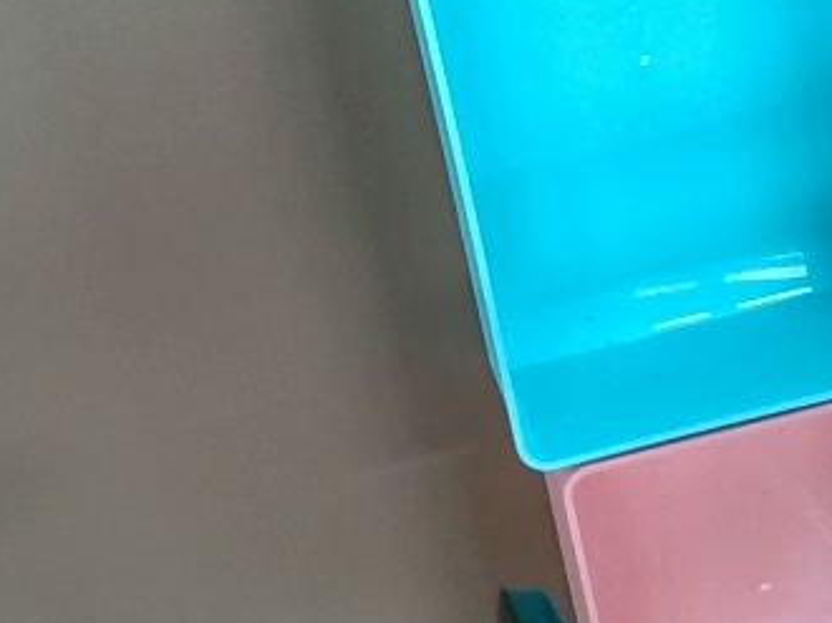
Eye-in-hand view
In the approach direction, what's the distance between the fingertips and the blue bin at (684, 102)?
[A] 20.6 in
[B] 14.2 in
[B]
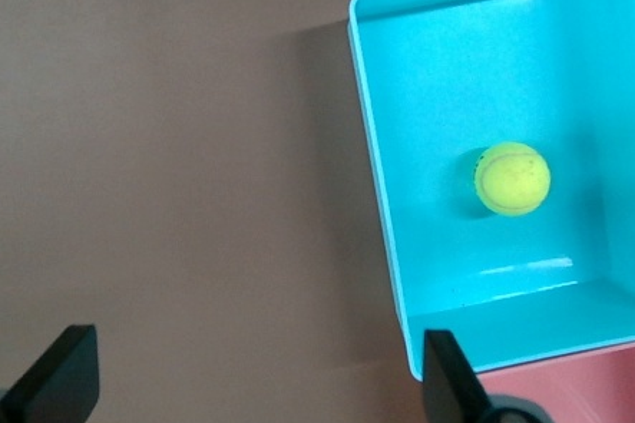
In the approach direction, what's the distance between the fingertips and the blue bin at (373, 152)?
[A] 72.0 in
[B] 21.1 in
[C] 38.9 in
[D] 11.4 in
[D]
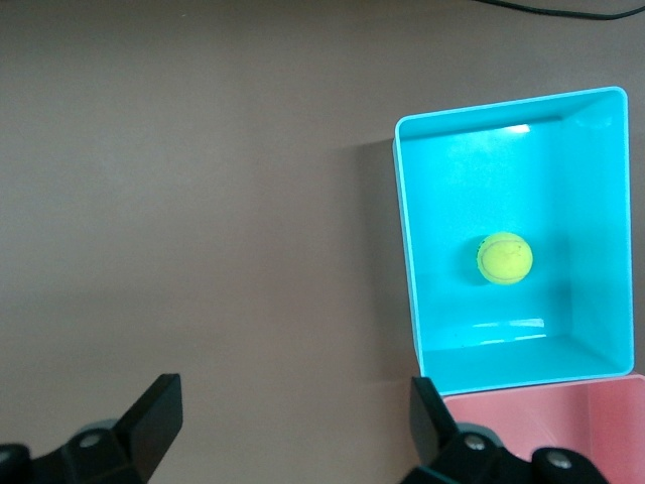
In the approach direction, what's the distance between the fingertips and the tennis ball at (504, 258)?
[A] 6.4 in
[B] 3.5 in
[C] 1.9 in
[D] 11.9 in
[D]
